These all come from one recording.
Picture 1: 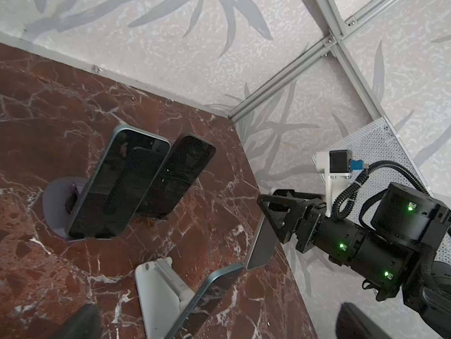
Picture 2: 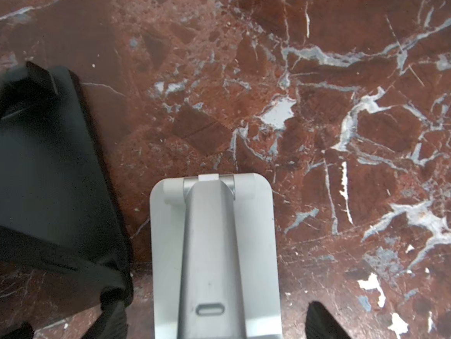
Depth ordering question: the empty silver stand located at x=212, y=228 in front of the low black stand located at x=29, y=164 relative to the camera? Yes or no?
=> yes
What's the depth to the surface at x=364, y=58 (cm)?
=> Depth: 15.2 centimetres.
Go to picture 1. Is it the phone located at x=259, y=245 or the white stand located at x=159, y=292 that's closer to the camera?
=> The white stand is closest.
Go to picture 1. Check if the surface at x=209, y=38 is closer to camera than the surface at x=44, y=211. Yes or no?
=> no
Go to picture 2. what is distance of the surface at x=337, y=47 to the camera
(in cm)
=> It's 15.3 centimetres away.
